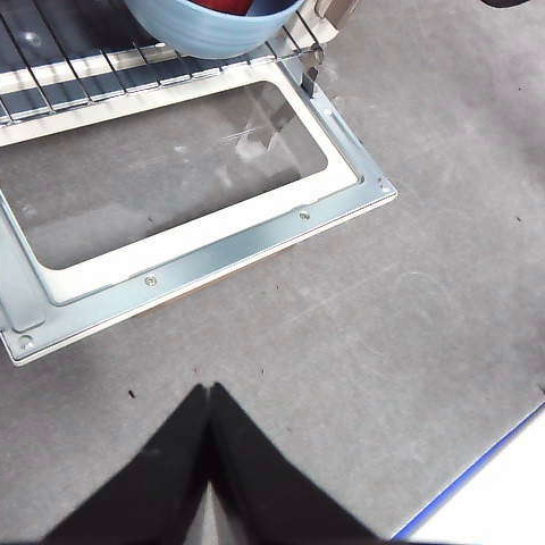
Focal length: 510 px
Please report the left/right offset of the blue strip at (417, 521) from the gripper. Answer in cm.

right 13.3 cm

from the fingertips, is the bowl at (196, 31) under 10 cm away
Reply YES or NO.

NO

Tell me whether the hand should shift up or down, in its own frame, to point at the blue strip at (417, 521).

down

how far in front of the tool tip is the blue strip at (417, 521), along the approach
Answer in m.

0.152 m

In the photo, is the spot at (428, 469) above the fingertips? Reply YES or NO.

NO

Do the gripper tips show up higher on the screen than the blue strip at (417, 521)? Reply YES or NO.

YES

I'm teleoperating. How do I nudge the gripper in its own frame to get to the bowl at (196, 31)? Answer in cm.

left 0.9 cm, up 10.0 cm and forward 25.2 cm

